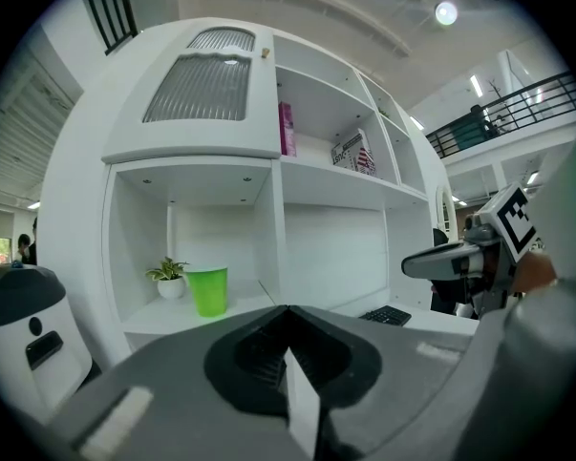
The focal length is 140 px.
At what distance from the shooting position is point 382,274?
2.222ft

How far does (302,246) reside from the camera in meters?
0.53

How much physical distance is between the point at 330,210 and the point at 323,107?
1.279 ft

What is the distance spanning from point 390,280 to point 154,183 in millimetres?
992

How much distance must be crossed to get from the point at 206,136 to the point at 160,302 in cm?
30.9

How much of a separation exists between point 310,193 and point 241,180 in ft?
0.69

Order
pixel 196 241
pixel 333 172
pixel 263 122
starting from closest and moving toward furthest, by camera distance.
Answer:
pixel 263 122
pixel 333 172
pixel 196 241

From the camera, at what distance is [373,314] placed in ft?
1.68

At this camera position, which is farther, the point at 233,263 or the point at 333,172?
the point at 233,263

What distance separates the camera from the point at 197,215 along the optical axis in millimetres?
434

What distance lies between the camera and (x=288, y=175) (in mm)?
280

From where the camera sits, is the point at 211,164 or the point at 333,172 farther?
the point at 333,172

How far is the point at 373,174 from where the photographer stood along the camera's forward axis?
438 mm

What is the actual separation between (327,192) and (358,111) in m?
0.35

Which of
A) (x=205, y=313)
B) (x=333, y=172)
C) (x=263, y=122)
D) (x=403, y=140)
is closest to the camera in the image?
(x=205, y=313)

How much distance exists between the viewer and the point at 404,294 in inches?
22.99

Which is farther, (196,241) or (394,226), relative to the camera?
(394,226)

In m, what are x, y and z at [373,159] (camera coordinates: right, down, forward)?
(0.302, -0.253, 0.444)

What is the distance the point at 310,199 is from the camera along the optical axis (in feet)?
1.51

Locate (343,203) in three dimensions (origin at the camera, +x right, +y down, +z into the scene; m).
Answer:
(0.212, -0.103, 0.528)

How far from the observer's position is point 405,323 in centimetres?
41.9

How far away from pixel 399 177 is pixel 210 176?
52.8 cm

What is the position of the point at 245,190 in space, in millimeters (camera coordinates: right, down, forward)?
(-94, -88, 302)
